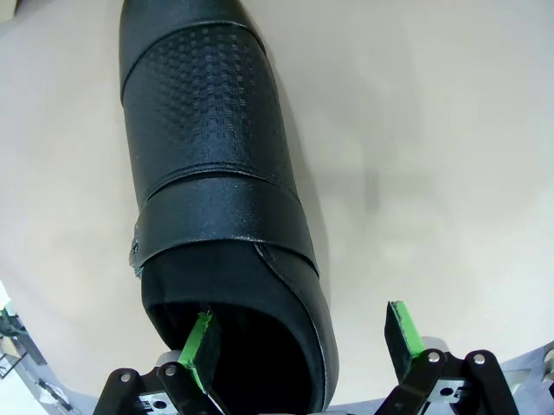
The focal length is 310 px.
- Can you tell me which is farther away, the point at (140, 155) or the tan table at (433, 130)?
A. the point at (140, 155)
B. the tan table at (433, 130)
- B.
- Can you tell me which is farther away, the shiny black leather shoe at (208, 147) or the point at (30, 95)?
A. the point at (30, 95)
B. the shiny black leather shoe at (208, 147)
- A.
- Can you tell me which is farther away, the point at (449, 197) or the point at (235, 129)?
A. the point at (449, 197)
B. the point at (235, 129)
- A.
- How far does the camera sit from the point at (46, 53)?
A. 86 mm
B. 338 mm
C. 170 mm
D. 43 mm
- C.
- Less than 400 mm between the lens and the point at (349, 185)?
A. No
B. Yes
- B.
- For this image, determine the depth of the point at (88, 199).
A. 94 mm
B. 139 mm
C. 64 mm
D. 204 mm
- D.
